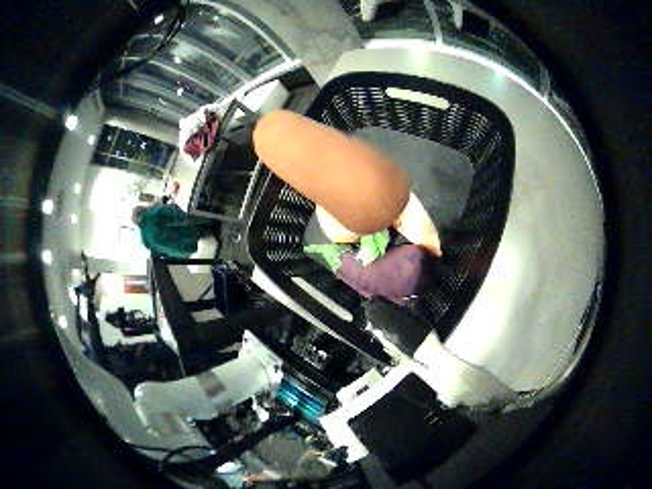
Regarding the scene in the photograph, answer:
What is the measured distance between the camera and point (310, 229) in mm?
341

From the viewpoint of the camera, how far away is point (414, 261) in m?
0.183

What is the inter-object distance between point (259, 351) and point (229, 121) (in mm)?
1409

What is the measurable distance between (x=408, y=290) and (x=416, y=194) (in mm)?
175

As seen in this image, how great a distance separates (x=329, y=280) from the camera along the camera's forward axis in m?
0.271

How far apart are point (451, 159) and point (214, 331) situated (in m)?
0.810

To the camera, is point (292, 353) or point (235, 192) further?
point (235, 192)

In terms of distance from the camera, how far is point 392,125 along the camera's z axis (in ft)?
0.847

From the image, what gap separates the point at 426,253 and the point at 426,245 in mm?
17

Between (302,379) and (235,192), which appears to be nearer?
(302,379)

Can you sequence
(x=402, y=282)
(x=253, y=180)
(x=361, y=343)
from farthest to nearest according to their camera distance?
(x=253, y=180) → (x=402, y=282) → (x=361, y=343)

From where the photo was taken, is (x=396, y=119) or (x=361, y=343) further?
(x=396, y=119)

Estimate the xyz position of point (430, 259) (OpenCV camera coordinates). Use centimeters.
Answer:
(15.4, 2.8, 19.0)

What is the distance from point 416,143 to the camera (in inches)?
9.77

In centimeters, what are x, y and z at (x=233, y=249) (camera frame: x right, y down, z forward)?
(-102.5, 10.5, 160.3)

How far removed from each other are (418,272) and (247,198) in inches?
56.93

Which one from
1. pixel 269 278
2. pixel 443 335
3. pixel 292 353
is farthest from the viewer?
pixel 292 353

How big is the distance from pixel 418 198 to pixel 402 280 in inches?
6.24

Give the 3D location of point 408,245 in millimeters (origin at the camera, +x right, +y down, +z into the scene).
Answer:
(124, 7, 205)

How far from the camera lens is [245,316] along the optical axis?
0.540 metres

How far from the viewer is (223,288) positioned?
1.159m

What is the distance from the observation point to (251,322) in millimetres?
544

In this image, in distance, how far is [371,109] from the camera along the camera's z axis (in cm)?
24.0
